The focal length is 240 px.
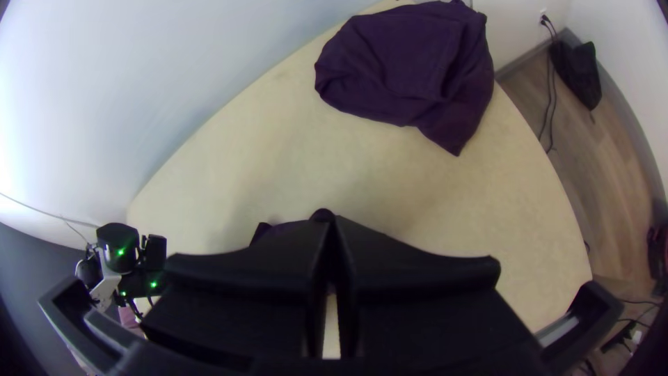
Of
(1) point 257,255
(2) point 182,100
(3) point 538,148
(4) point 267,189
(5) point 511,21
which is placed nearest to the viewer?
(1) point 257,255

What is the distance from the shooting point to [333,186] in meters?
0.342

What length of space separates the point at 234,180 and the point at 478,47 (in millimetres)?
467

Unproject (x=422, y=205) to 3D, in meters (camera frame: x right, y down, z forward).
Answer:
(0.110, 0.057, 0.282)

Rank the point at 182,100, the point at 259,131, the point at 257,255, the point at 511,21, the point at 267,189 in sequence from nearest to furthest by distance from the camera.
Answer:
the point at 257,255 < the point at 267,189 < the point at 259,131 < the point at 182,100 < the point at 511,21

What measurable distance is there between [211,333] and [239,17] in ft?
1.708

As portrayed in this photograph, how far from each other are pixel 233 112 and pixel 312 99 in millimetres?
212

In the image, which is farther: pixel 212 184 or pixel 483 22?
pixel 212 184

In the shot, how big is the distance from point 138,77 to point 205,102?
0.653 feet

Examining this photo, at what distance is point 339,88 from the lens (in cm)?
36.9

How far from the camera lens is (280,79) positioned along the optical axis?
462mm

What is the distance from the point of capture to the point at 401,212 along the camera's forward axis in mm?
291

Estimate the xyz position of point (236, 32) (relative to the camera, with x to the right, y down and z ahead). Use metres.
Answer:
(-0.207, -0.270, 0.426)

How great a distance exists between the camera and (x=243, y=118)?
0.477 metres

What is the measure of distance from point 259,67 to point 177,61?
20.2 cm

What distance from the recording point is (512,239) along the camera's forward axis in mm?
218

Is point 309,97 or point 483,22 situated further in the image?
point 309,97

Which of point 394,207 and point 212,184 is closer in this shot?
point 394,207

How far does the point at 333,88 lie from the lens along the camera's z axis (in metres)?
0.375

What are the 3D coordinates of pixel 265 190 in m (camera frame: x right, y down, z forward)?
(-0.118, 0.053, 0.394)

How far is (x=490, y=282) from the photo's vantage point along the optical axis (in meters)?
0.037

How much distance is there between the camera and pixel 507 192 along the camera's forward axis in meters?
0.237

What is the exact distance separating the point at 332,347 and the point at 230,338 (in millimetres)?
339
